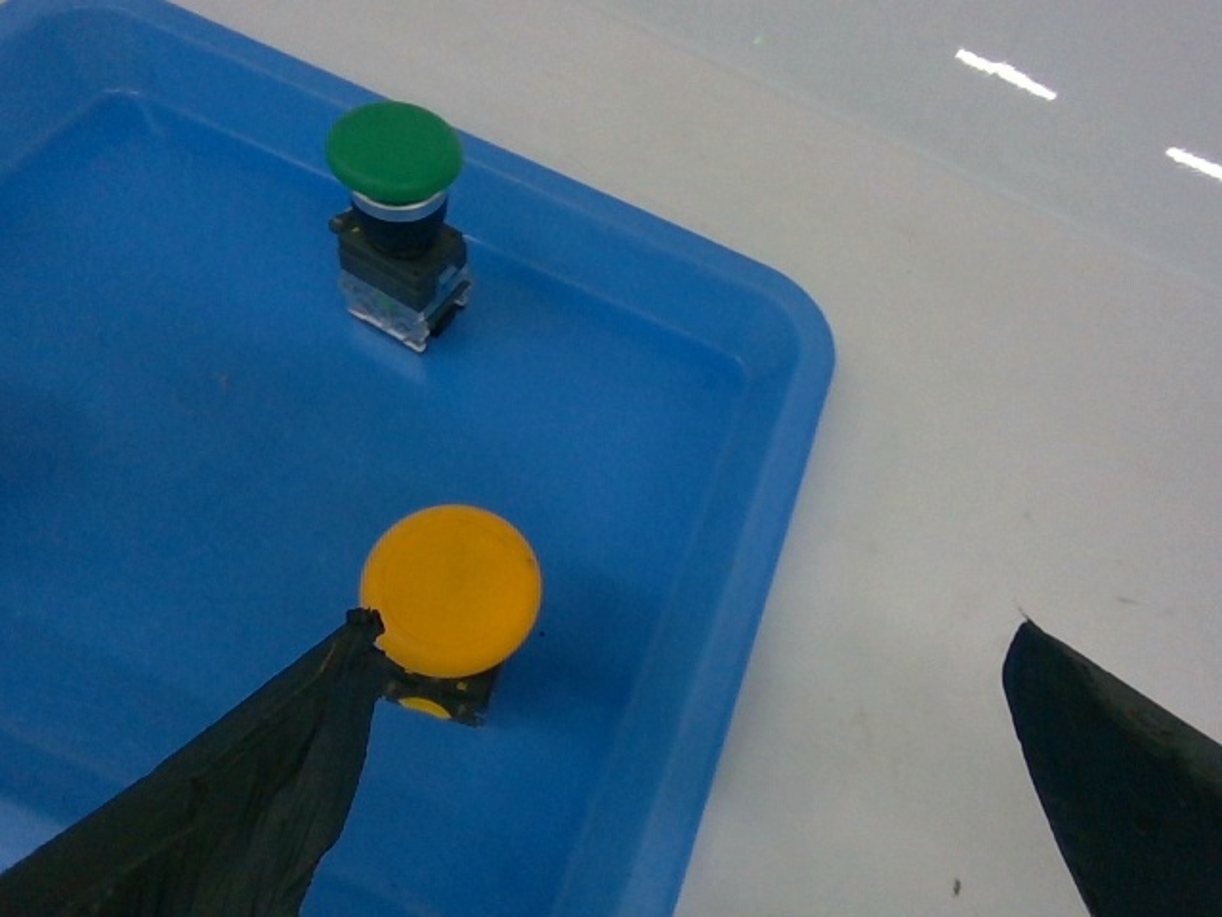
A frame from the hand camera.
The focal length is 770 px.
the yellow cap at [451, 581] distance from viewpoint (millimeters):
161
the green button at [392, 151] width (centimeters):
3.6
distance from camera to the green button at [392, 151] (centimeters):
21.2
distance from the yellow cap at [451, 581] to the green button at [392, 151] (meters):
0.127
